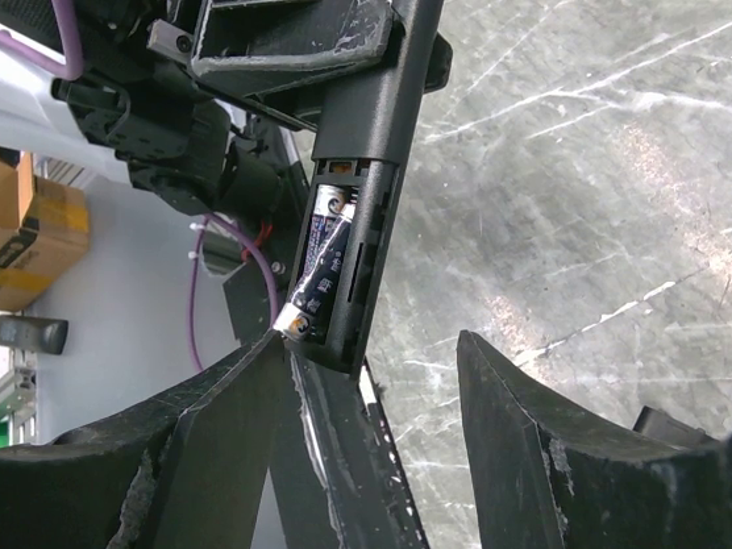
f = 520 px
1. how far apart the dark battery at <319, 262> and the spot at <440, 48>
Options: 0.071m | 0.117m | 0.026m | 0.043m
0.071m
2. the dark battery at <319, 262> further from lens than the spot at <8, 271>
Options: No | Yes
No
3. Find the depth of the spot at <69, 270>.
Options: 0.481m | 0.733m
0.733m
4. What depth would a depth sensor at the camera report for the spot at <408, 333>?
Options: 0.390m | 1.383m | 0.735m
0.390m
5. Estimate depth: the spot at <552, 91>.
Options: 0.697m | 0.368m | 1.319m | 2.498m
0.368m
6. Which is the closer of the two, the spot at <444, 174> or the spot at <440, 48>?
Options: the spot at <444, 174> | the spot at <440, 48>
the spot at <440, 48>
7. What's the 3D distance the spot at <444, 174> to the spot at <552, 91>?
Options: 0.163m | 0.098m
0.098m
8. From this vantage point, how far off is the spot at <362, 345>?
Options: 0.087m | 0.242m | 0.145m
0.145m
